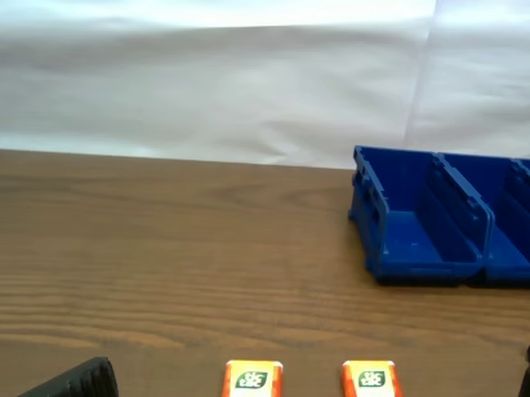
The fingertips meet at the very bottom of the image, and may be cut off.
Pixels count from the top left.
Query: Estimate how far from the lens the blue tray seen at column 463, row 217 is. (in cm) Answer in JSON.
Result: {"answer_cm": 40.9}
Query: Determine if the blue tray seen at column 463, row 217 is positioned left of the end effector. Answer in JSON.
Result: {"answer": false}
